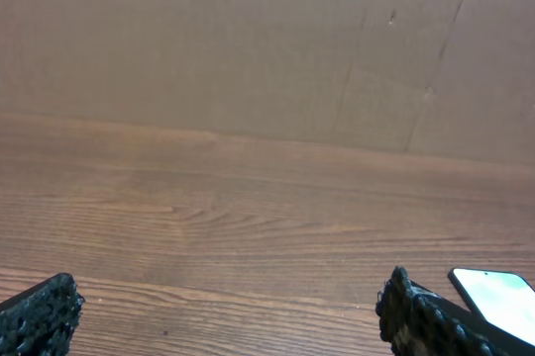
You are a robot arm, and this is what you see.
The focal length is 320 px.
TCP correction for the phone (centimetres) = 26 right, then 17 down
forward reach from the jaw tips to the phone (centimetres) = 16
